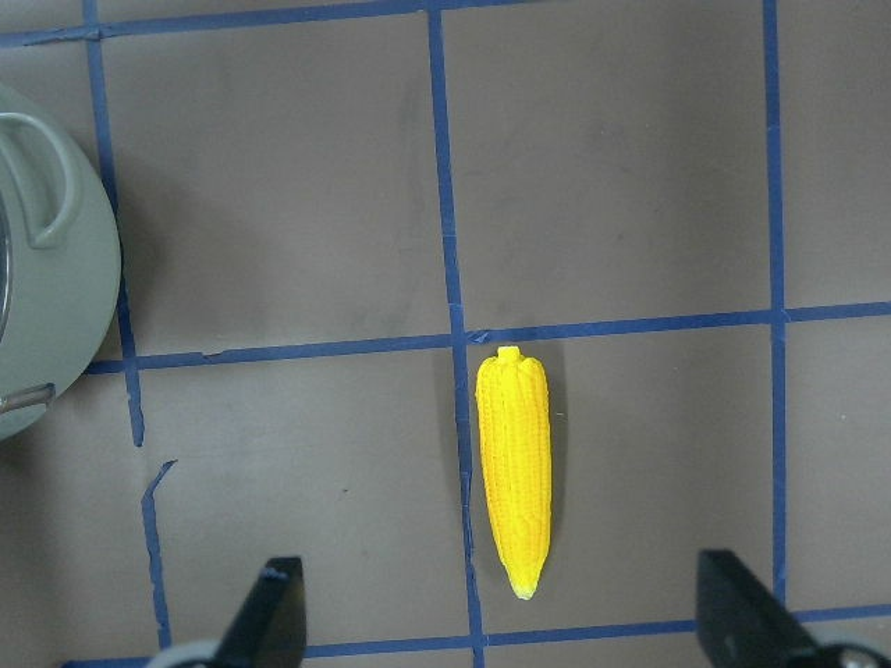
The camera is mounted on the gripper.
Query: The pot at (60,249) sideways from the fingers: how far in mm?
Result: The lateral offset of the pot at (60,249) from the gripper fingertips is 239 millimeters left.
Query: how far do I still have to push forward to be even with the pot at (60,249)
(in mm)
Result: In the gripper's forward direction, the gap from the tips to the pot at (60,249) measures 222 millimeters.
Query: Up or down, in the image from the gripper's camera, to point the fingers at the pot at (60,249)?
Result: To face the pot at (60,249) head-on, the arm should shift in its camera frame up.
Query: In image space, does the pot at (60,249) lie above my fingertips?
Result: Yes.
